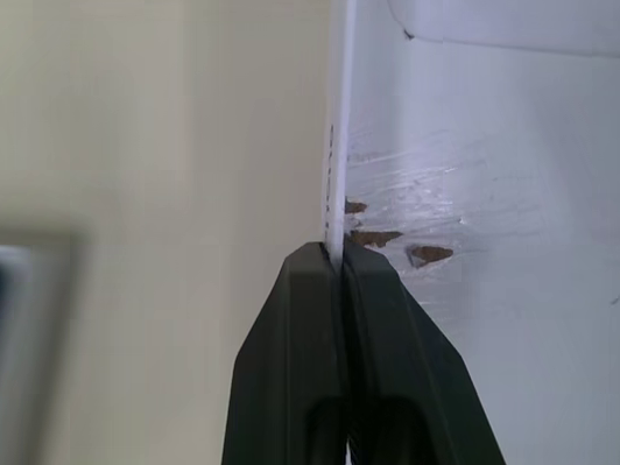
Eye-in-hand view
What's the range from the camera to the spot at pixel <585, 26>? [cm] 13.0 cm.
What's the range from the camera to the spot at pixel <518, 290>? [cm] 12.4 cm.
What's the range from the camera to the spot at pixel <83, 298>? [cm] 15.8 cm.
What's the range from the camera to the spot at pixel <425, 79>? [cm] 12.4 cm.
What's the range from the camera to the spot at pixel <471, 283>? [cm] 12.2 cm.
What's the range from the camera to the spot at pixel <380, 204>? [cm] 11.9 cm.
